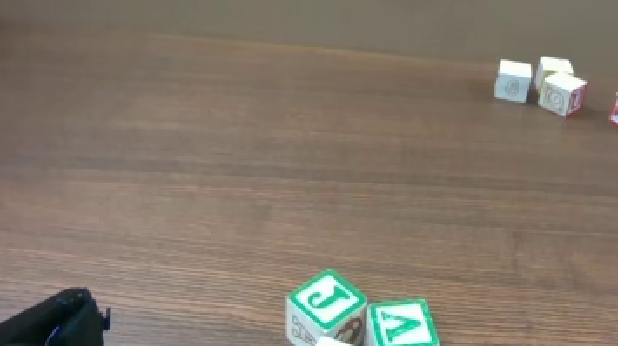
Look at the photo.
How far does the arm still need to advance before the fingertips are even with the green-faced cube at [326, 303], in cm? about 13.8 cm
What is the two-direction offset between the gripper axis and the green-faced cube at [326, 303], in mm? left: 25 mm, down: 130 mm
